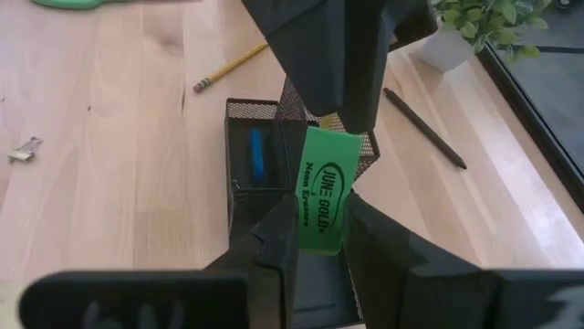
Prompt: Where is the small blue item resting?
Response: It is inside a compartment of the black mesh organizer.

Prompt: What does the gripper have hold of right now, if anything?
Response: It is holding a green June Gold neon eraser.

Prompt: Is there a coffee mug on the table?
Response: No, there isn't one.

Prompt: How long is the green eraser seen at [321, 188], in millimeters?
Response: 41 mm

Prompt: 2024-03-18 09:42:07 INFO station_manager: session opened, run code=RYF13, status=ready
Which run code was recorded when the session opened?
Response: The run code recorded was RYF13.

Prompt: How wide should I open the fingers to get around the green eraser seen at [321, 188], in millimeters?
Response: 17 mm

